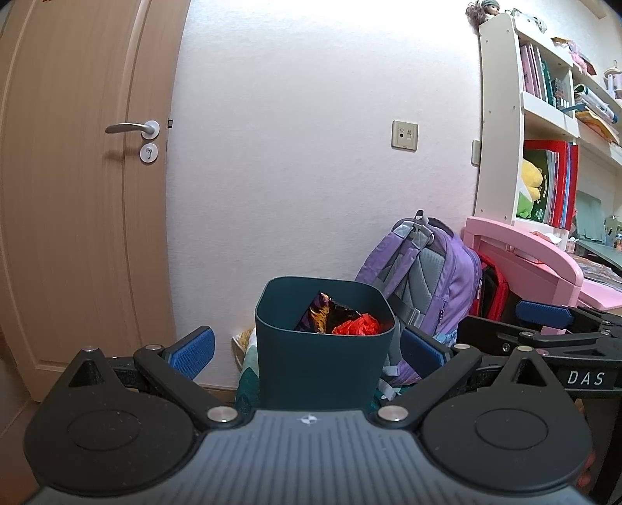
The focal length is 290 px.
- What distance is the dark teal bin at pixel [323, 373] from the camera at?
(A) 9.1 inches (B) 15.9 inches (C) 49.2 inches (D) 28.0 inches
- (B) 15.9 inches
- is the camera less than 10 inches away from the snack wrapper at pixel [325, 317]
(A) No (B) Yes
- (A) No
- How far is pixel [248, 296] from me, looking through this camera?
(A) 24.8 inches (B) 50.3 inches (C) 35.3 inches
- (C) 35.3 inches
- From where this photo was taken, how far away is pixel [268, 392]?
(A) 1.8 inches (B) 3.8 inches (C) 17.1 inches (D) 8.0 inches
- (C) 17.1 inches
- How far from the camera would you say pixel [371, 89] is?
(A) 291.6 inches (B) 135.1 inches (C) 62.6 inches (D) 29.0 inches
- (D) 29.0 inches
